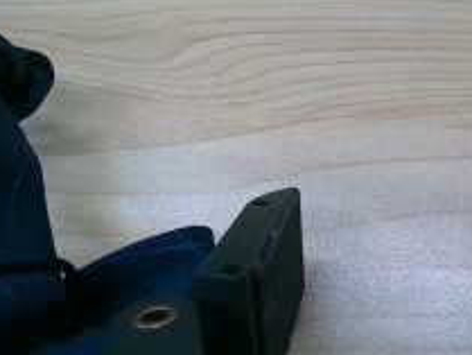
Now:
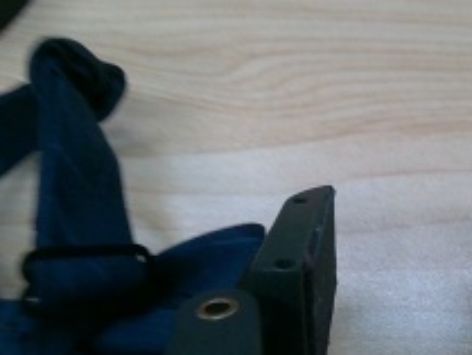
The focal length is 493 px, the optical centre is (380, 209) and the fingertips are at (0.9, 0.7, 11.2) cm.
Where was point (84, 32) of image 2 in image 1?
[8, 16]
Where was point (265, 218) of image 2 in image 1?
[210, 219]
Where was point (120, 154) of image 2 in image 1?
[47, 153]
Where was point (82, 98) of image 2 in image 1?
out of view
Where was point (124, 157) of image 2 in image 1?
[52, 155]
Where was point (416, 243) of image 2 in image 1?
[376, 241]
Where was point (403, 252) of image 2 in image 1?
[360, 251]
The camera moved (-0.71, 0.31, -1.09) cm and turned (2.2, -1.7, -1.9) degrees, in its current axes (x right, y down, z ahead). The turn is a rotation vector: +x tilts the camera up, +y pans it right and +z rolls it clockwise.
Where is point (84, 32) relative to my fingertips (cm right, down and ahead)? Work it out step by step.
Match in image 1: (8, 16)
Lens distortion: small
Without the rotation = (8, 16) rotated by (-2.2, 1.7, 1.9) degrees = (42, 30)
Disparity in x = 42 − 84 = -42 px
Pixels from centre = 42 − 380 = -338 px
Depth = (focal length × move right − pixels from centre × move ahead) / disparity = (493 × (-0.71) − (-338) × (-1.09)) / (-42) = (-350.03 − 368.42) / (-42) = -718.45 / (-42) = 17.1 cm
Right of the camera = (x − centre x) × depth / focal length = (84 − 380) × 17.1 / 493 = -10.3 cm
Down from the camera = (y − centre y) × depth / focal length = (32 − 209) × 17.1 / 493 = -6.1 cm
Offset = (right, down, depth) − fingertips = (-10.3, -6.1, 17.1) − (0.9, 0.7, 11.2) = (-11.2, -6.8, 5.9) cm
Between the fingers? no
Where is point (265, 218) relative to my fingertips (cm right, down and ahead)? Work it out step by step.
Match in image 1: (210, 219)
Lens distortion: small
Without the rotation = (210, 219) rotated by (-2.2, 1.7, 1.9) degrees = (225, 232)
Disparity in x = 225 − 265 = -40 px
Pixels from centre = 225 − 380 = -155 px
Depth = (focal length × move right − pixels from centre × move ahead) / disparity = (493 × (-0.71) − (-155) × (-1.09)) / (-40) = (-350.03 − 168.95) / (-40) = -518.98 / (-40) = 13.0 cm
Right of the camera = (x − centre x) × depth / focal length = (265 − 380) × 13.0 / 493 = -3.0 cm
Down from the camera = (y − centre y) × depth / focal length = (218 − 209) × 13.0 / 493 = 0.2 cm
Offset = (right, down, depth) − fingertips = (-3.0, 0.2, 13.0) − (0.9, 0.7, 11.2) = (-3.9, -0.5, 1.8) cm
Between the fingers? no
